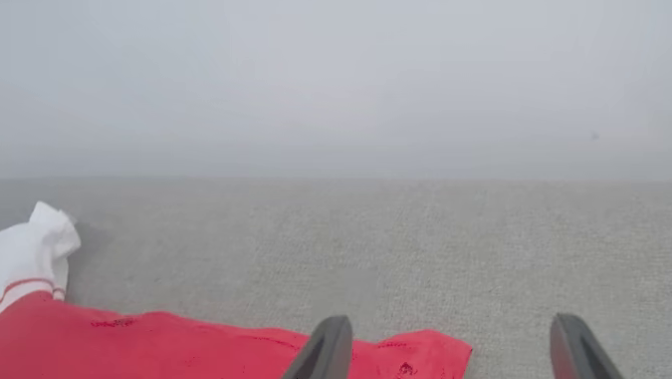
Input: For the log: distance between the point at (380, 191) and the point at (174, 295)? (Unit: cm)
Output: 17.4
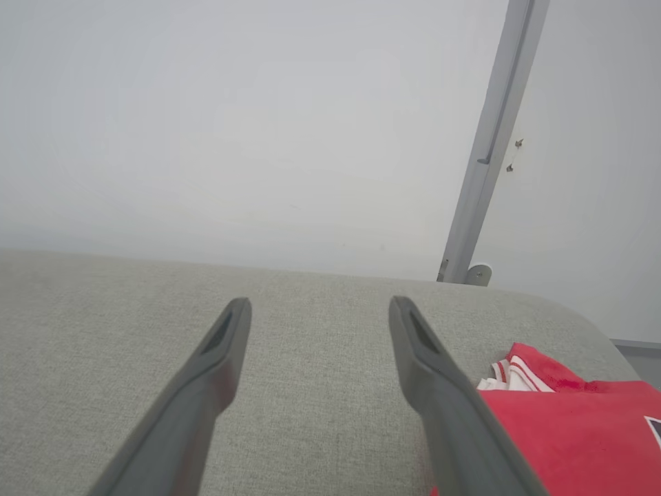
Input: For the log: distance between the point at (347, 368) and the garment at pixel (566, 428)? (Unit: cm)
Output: 16.0
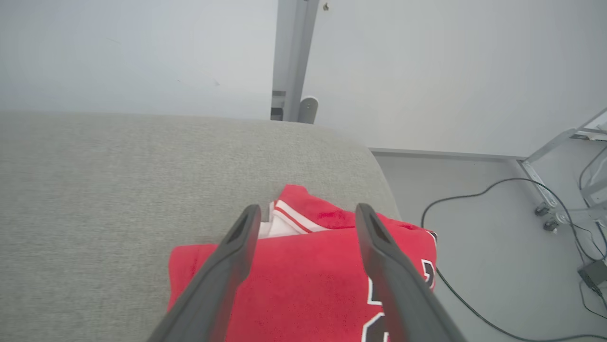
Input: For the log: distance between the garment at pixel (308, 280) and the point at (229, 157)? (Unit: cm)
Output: 19.3
